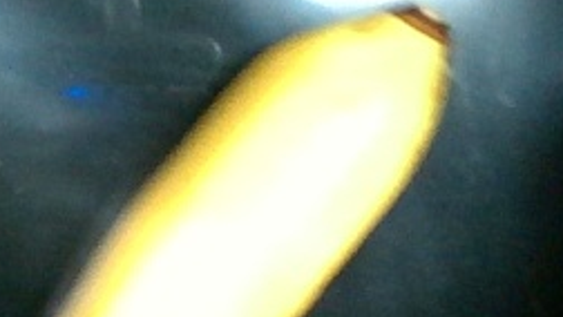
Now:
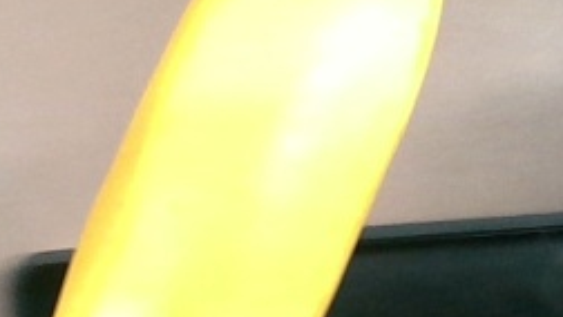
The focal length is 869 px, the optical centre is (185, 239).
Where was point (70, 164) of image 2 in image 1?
out of view
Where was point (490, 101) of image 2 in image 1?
out of view
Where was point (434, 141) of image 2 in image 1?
out of view
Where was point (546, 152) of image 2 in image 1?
out of view
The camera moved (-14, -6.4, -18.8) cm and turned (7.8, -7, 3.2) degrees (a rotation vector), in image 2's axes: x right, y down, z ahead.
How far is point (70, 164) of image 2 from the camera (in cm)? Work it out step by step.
In image 1: out of view, so can't triangulate
Depth ≈ 37.6 cm
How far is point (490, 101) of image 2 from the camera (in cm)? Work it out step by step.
In image 1: out of view, so can't triangulate
Depth ≈ 36.9 cm
